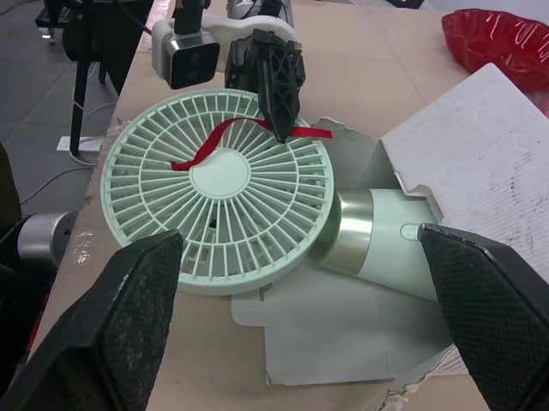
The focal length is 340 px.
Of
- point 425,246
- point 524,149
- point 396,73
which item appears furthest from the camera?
point 396,73

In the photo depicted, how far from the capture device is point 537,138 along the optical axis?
177 millimetres

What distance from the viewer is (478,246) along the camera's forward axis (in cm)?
7.4

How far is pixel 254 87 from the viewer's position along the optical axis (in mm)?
269

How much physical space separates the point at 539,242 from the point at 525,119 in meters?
0.074

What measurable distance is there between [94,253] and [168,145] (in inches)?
4.04

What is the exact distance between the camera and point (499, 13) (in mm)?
596

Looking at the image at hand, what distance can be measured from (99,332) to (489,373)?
0.248 feet

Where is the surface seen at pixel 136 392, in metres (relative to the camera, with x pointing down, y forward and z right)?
(0.037, 0.066, -0.027)

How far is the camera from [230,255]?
0.647ft

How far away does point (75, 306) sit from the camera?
6.1 cm

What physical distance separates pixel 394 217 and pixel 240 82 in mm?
161

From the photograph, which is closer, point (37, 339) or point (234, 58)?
point (37, 339)

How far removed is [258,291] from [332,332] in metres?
0.060

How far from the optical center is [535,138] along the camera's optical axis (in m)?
0.178

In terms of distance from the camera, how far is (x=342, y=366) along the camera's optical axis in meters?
0.219

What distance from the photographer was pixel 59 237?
353 millimetres

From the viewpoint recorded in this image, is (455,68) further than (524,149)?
Yes

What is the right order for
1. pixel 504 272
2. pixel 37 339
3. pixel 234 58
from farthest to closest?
pixel 234 58 → pixel 37 339 → pixel 504 272

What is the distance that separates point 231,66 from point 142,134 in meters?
0.092

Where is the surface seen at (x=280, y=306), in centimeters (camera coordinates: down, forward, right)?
(7.1, 24.1, 0.5)

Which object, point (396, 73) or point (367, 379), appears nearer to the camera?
point (367, 379)

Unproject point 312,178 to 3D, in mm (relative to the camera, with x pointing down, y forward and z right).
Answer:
(-19, 224, 25)
